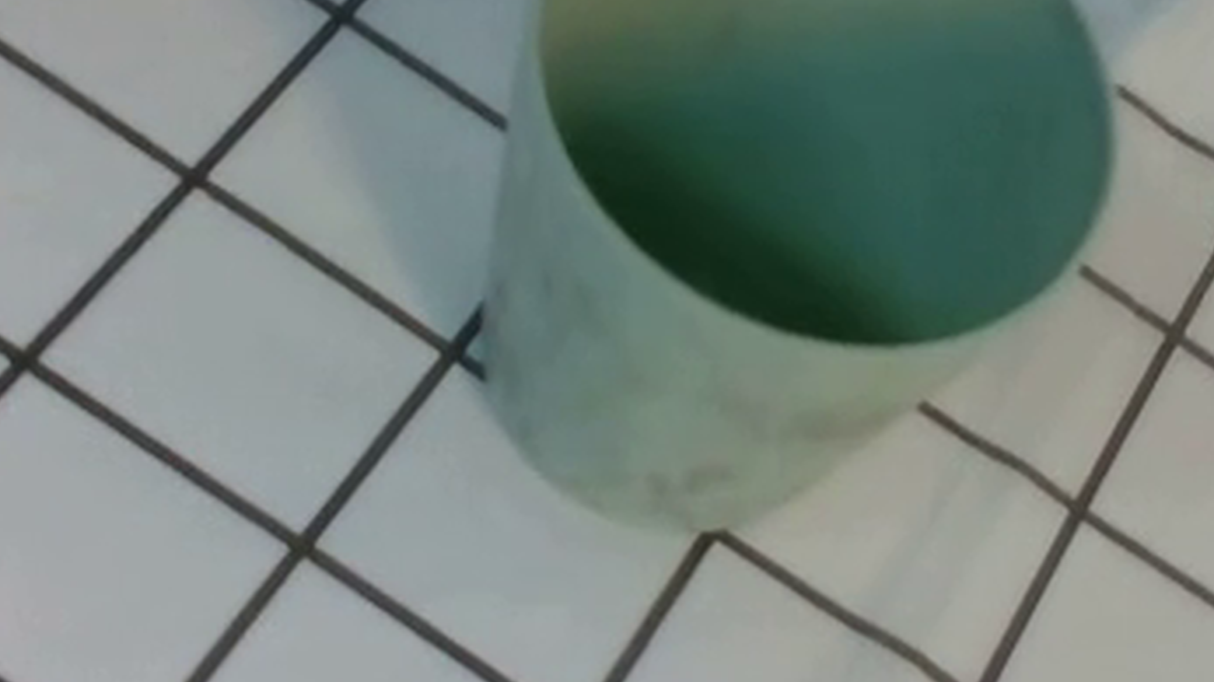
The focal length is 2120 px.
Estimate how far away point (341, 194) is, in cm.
33.9
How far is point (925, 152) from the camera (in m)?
0.311
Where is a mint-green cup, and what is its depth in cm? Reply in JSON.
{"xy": [813, 106], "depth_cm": 31.8}
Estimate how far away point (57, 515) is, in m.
0.304
